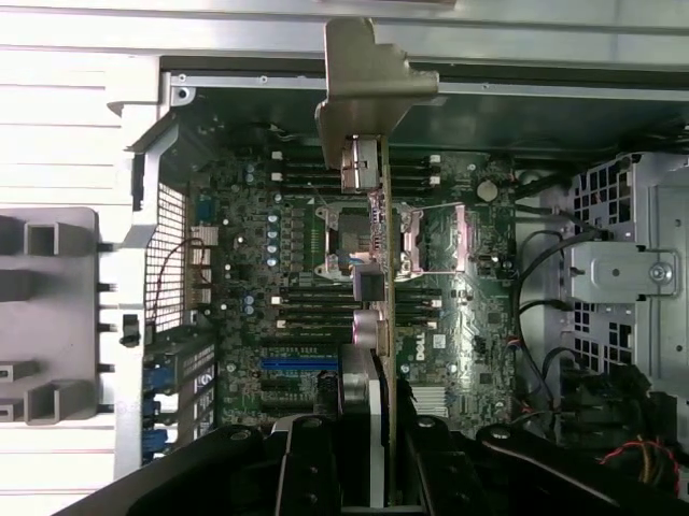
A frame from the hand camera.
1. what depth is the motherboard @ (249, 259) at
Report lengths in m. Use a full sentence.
Measured from the camera, the motherboard @ (249, 259) is 0.403 m away.
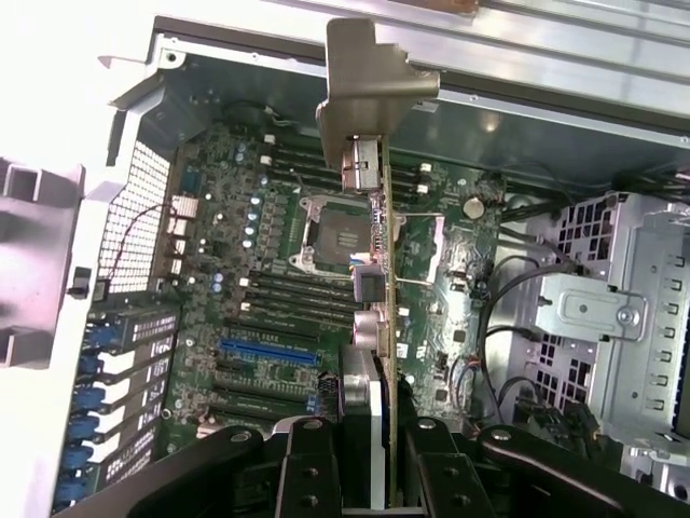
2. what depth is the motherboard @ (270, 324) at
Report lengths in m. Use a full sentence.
Measured from the camera, the motherboard @ (270, 324) is 0.399 m away.
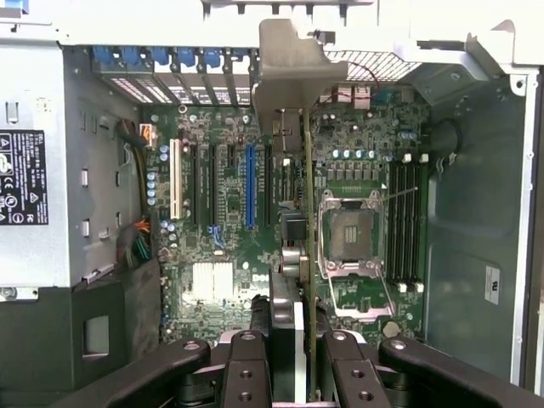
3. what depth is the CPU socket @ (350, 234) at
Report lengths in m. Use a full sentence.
Measured from the camera, the CPU socket @ (350, 234) is 0.386 m away.
